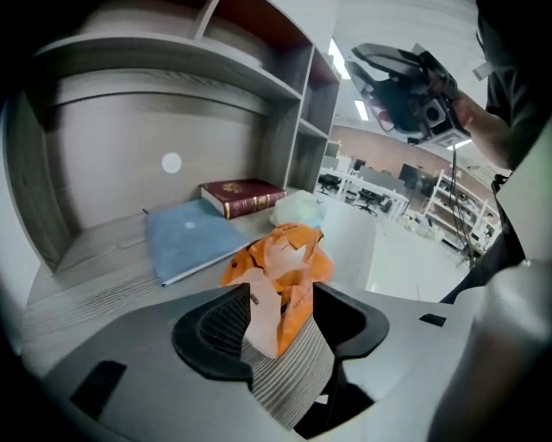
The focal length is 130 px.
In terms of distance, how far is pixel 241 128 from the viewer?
34.7cm

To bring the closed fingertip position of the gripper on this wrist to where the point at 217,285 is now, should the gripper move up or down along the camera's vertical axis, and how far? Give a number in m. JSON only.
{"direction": "down", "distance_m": 0.031}

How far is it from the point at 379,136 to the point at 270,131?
529.7cm

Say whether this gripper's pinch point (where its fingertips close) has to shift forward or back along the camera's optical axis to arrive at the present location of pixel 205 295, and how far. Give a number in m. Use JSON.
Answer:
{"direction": "back", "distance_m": 0.044}

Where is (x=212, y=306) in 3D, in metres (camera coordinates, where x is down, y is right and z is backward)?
(0.044, -0.034, -0.055)

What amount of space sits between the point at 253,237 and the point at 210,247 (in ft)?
0.276

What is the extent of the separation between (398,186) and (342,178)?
3.286ft

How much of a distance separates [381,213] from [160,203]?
168.87 inches

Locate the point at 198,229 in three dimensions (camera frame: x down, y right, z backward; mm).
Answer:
(17, -152, -224)

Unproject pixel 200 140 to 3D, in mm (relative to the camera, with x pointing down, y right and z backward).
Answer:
(-210, -205, -279)

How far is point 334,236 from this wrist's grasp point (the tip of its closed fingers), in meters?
0.245

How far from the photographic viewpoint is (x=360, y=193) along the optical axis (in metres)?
2.742

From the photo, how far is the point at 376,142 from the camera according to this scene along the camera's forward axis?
138.26 inches

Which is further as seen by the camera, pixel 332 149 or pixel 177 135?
pixel 332 149

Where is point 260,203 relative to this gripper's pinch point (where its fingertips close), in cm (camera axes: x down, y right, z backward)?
(-9.9, -5.6, -23.1)

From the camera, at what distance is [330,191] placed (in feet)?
11.516

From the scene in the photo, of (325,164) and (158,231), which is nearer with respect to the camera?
(158,231)

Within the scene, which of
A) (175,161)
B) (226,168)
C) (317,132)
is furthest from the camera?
(317,132)

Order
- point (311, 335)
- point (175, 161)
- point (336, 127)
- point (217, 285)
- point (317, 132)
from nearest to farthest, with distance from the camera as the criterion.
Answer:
1. point (311, 335)
2. point (217, 285)
3. point (175, 161)
4. point (317, 132)
5. point (336, 127)

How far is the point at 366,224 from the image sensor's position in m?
0.422

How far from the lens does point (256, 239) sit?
0.826 ft

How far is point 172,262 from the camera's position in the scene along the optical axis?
6.02 inches

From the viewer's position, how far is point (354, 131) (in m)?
3.737

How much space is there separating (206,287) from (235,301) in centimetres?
10.6

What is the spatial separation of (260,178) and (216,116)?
260 mm

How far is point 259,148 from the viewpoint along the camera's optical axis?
0.433 metres

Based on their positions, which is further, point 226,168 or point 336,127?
point 336,127
